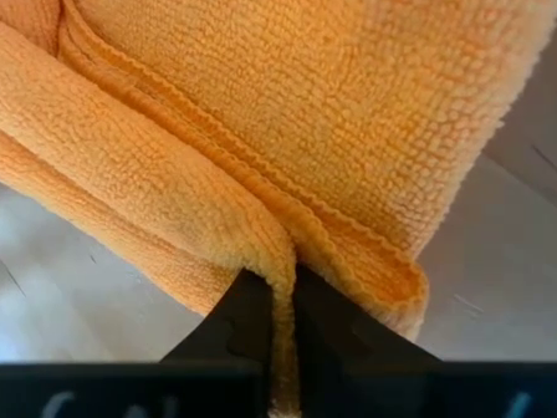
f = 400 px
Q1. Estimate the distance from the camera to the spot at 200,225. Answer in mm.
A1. 96 millimeters.

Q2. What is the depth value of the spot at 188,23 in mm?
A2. 104 millimeters.

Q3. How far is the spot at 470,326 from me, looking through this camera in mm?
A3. 94 millimeters.

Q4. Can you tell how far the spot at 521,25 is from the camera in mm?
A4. 71 millimeters.

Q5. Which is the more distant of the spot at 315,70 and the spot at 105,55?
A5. The spot at 105,55.

